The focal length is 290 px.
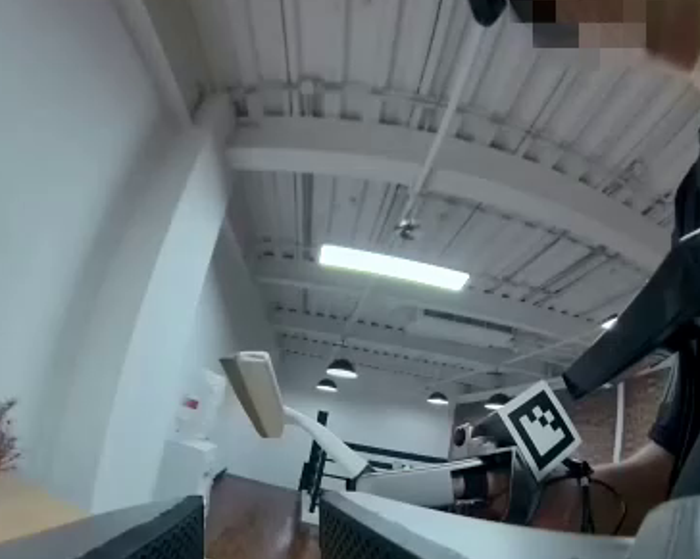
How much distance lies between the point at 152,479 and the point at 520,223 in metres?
3.403

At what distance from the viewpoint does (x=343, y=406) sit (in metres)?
4.456

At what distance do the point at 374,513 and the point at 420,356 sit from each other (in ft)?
16.481

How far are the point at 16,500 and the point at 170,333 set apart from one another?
996 mm

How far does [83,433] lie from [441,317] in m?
4.116

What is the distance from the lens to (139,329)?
0.963 meters

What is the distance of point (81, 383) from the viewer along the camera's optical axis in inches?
30.87

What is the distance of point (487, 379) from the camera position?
514.8 cm

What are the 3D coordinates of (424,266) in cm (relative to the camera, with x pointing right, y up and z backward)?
(56.0, 10.9, -230.8)

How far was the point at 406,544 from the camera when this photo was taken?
2.36 inches

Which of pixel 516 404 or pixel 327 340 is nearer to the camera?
pixel 516 404

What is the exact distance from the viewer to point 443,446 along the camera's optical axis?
4496 millimetres

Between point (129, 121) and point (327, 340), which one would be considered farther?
point (327, 340)

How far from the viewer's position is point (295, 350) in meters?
4.709

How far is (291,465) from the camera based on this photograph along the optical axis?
388.1 centimetres

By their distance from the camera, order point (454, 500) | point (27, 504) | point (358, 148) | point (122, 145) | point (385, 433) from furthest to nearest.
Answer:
point (385, 433) > point (358, 148) > point (122, 145) > point (27, 504) > point (454, 500)

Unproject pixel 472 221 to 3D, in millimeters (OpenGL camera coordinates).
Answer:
(1113, 542, -2762)

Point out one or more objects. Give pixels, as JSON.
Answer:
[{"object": "squeegee", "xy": [258, 396]}]
